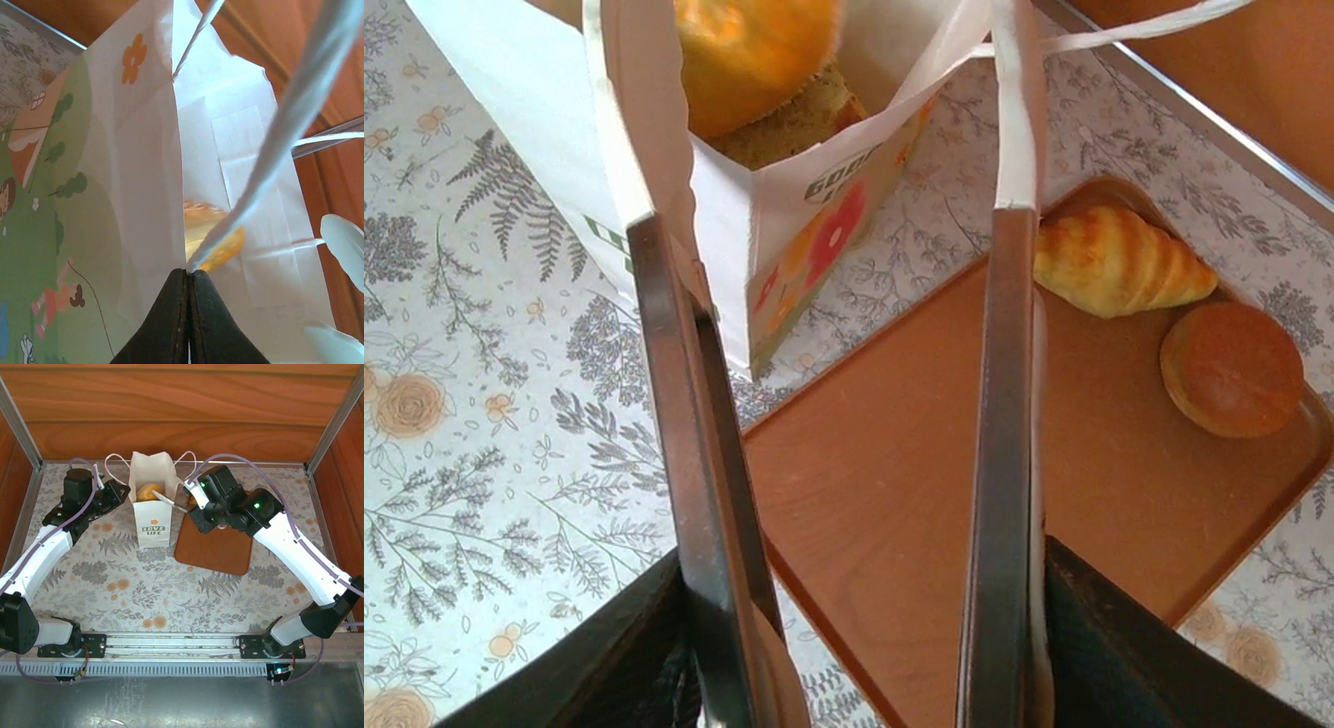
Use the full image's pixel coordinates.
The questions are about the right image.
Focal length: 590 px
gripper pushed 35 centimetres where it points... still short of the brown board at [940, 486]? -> No.
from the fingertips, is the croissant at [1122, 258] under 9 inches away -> No.
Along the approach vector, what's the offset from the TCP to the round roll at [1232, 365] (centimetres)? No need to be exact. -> About 27 centimetres.
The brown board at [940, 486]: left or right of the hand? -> Right.
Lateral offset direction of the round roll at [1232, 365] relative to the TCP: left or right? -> Right.
